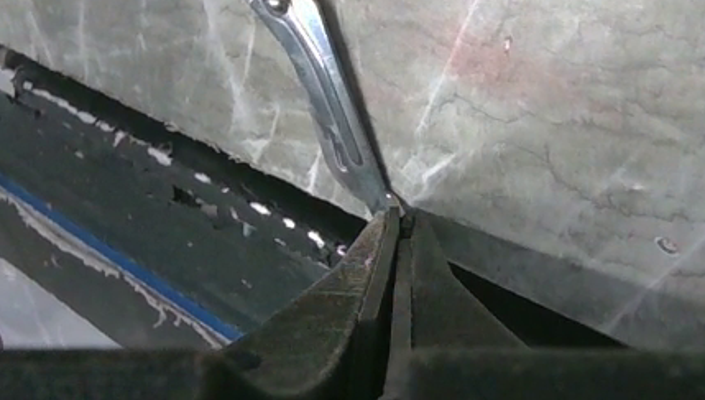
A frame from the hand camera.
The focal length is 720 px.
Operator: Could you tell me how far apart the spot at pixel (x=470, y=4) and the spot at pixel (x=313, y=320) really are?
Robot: Around 0.06 m, point to point.
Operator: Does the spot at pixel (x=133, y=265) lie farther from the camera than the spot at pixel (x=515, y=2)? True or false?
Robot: True.
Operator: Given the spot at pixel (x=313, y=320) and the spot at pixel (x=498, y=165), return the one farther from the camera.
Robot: The spot at pixel (x=498, y=165) lies farther out.
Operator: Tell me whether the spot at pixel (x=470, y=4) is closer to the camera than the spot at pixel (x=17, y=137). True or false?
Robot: True.
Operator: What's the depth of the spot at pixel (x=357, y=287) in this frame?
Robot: It's 0.10 m away.
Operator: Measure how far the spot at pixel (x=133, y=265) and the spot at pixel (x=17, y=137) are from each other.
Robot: It's about 0.07 m.
